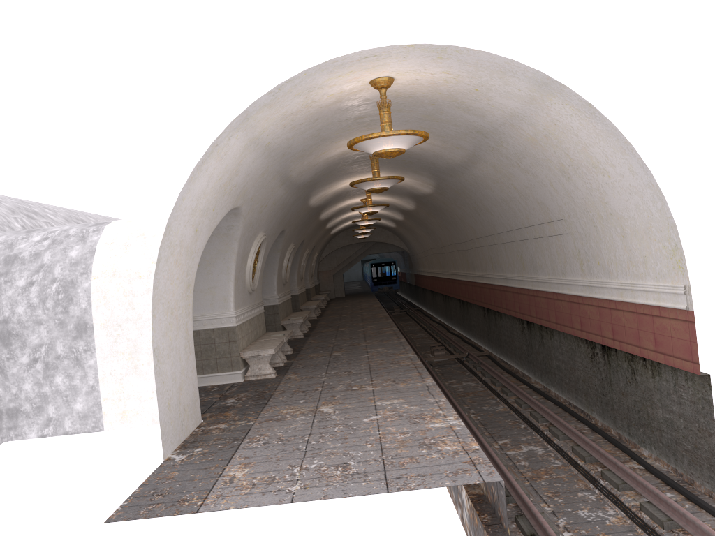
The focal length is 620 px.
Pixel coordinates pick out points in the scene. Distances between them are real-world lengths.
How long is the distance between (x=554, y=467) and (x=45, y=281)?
715 cm

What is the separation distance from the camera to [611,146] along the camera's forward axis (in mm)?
6782

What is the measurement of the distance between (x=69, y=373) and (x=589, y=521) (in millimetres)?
6479

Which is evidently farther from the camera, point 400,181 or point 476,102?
point 400,181

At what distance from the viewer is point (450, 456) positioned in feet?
18.2

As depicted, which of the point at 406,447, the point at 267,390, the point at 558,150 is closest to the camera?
the point at 406,447

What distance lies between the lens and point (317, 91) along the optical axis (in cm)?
725

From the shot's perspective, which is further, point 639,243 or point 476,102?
point 476,102

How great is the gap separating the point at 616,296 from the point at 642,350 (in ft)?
2.78

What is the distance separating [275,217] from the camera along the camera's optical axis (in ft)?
42.4

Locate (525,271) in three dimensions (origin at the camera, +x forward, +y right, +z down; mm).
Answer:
(12501, 3390, 78)

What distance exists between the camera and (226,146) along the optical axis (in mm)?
6850

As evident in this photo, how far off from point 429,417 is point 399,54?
4.02 metres

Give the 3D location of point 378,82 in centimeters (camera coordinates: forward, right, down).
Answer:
(744, 26, -223)

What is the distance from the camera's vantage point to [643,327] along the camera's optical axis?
24.9ft

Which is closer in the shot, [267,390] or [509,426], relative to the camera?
[267,390]

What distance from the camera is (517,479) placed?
24.2 ft

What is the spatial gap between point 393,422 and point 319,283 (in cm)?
2964

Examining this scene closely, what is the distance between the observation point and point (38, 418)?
8.01 metres

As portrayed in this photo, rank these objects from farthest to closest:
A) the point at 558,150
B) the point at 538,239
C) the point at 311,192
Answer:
the point at 311,192 → the point at 538,239 → the point at 558,150

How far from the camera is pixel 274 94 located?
6.58 metres

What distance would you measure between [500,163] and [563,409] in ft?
14.1

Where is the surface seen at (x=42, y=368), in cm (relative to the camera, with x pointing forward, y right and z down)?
(801, -407, 131)
